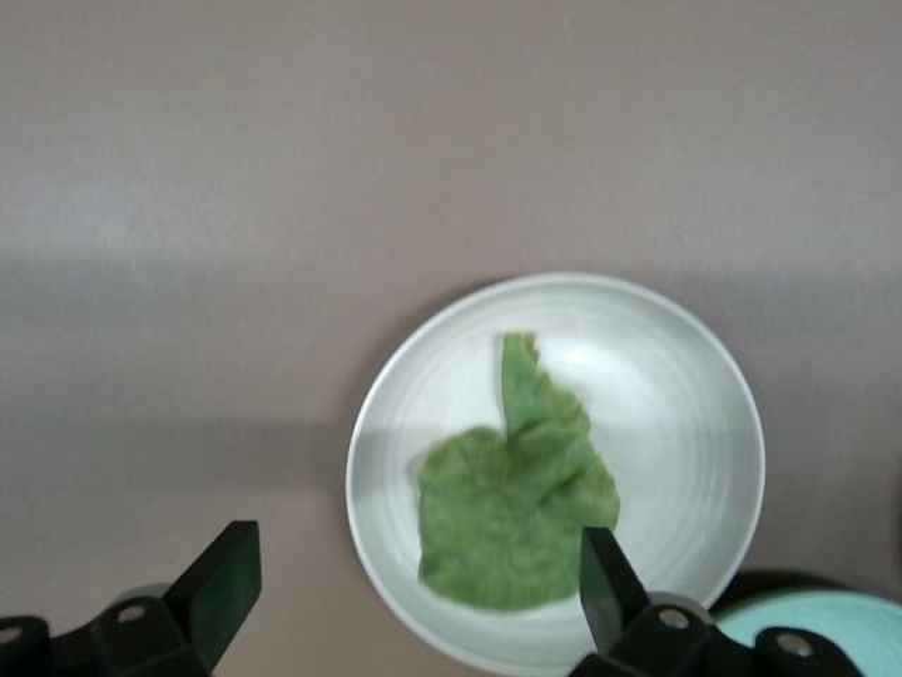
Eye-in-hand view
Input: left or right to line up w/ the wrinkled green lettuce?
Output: Right
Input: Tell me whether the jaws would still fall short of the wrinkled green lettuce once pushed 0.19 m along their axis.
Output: No
